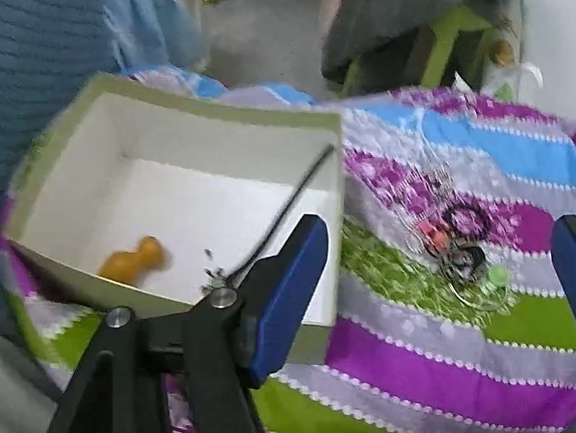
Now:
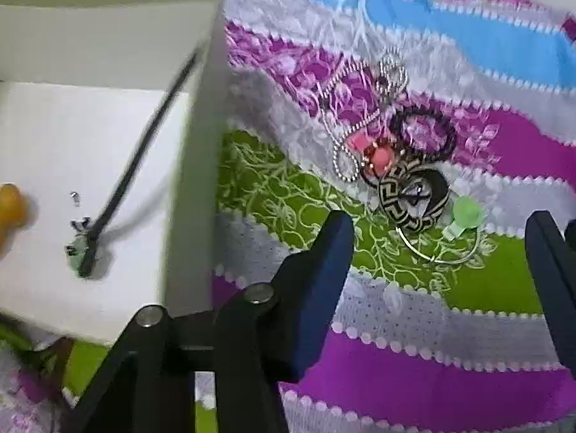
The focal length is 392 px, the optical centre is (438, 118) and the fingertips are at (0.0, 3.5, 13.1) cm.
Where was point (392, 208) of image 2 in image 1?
[448, 271]
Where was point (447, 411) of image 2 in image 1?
[484, 408]
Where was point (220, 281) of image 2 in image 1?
[340, 318]
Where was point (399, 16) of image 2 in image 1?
[446, 134]
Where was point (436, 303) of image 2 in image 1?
[476, 334]
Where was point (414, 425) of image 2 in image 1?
[460, 415]
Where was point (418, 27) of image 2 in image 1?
[461, 143]
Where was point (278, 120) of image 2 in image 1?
[368, 211]
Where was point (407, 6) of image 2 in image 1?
[452, 125]
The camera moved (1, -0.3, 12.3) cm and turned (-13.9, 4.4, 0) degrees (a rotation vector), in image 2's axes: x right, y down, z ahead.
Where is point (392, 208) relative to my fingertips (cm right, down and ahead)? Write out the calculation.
Same point in image 1: (448, 271)
Lens distortion: too large to triangulate
Estimated depth ≈ 24.9 cm
Right of the camera ≈ -3.0 cm
Down from the camera ≈ 5.9 cm
From the fingertips = (right, down, depth) - fingertips = (-3.0, 5.9, 24.9) - (0.0, 3.5, 13.1) = (-3.0, 2.4, 11.8) cm
Is that point where the fingertips would close? no
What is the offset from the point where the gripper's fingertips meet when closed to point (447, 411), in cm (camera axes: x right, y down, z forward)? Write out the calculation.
Same point in image 1: (484, 408)
Lens distortion: too large to triangulate
Estimated depth ≈ 17.9 cm
Right of the camera ≈ 0.6 cm
Down from the camera ≈ 16.9 cm
From the fingertips = (right, down, depth) - fingertips = (0.6, 16.9, 17.9) - (0.0, 3.5, 13.1) = (0.6, 13.4, 4.8) cm
Is that point where the fingertips would close? no
